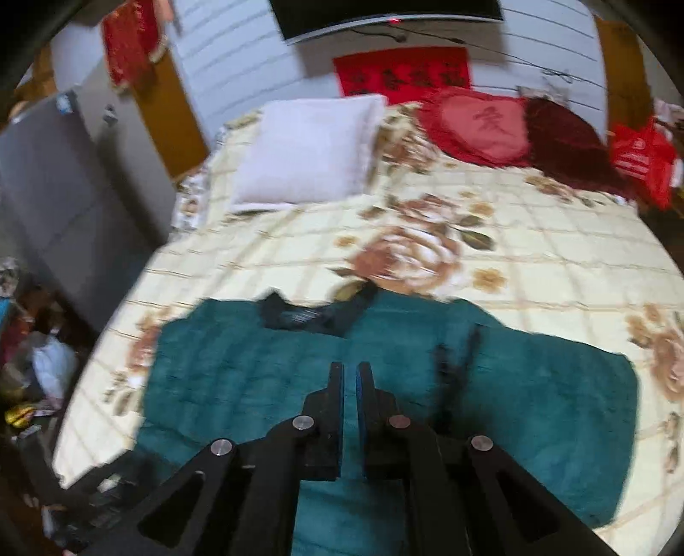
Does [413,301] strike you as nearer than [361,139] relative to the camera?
Yes

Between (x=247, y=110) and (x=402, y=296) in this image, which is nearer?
(x=402, y=296)

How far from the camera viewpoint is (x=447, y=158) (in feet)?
2.47

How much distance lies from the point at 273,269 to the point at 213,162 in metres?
0.60

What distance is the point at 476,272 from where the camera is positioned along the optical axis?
0.36 metres

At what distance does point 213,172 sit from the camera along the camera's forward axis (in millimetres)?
764

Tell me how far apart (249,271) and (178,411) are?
0.32 meters

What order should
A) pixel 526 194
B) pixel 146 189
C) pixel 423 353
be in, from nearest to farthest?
1. pixel 423 353
2. pixel 526 194
3. pixel 146 189

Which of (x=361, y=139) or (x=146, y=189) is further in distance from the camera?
(x=146, y=189)

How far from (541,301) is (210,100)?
1.35m

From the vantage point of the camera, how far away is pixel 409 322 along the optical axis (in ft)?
0.96

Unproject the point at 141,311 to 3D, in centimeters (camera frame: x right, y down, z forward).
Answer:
(-49.9, 2.3, 50.6)

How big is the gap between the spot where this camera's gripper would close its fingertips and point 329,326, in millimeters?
183

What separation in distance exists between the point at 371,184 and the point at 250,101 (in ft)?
2.29

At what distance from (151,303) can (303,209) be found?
0.45 meters

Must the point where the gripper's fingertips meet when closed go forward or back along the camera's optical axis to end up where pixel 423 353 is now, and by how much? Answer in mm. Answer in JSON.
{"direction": "forward", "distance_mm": 130}

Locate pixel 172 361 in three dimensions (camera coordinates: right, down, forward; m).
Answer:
(-0.228, 0.079, 0.289)

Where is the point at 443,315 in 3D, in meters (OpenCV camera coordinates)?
(0.112, 0.016, 0.281)

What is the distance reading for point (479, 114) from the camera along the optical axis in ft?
2.08

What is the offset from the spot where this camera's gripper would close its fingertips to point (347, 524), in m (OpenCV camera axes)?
(0.001, 0.156, 0.038)

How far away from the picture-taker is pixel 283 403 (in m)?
0.23

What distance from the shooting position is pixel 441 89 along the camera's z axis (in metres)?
0.67

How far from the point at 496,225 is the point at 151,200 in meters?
1.81

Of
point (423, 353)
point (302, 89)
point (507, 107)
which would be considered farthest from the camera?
point (302, 89)

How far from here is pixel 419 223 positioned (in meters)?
0.48

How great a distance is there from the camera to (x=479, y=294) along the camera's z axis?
33.1 centimetres

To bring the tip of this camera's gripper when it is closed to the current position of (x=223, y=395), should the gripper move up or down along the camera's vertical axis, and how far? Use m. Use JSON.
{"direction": "down", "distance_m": 0.060}
